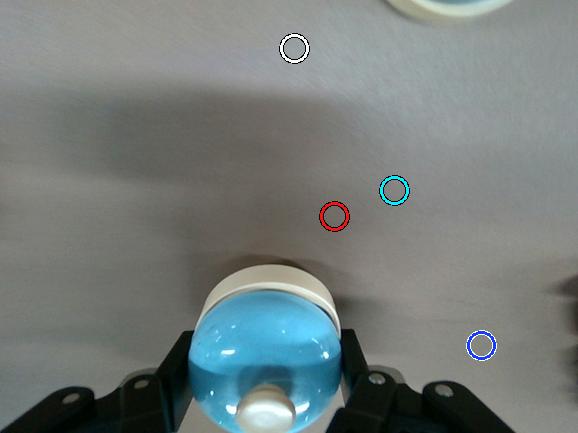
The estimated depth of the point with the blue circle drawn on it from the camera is 164 mm.
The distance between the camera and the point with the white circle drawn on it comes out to 125 mm.
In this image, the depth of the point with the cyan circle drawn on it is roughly 141 mm.
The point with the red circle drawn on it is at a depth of 144 mm.
